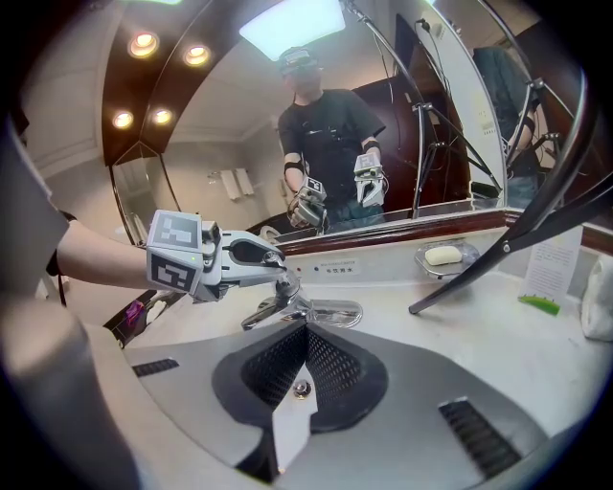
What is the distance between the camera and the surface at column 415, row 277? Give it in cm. ~25.6 cm
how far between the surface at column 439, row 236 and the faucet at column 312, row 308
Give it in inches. ~11.2 in
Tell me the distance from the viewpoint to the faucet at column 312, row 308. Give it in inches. ~11.8 in
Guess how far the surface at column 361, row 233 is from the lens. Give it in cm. ~27.0 cm
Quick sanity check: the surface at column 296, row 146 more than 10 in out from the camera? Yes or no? yes
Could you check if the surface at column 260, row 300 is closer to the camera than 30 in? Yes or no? yes
